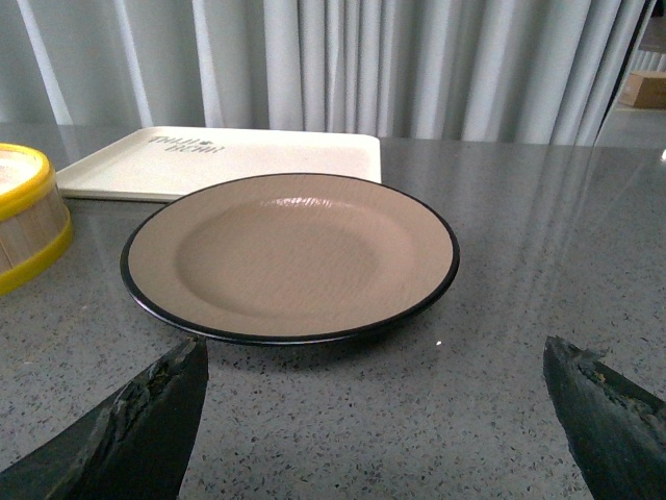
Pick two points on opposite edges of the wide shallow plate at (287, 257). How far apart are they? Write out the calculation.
Real size ≈ 21.3 cm
Edges: (121, 265), (457, 252)
Size in the image = √((457 - 121)² + (265 - 252)²) = 336 px
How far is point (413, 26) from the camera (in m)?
0.641
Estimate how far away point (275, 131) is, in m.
0.662
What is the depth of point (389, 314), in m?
0.221
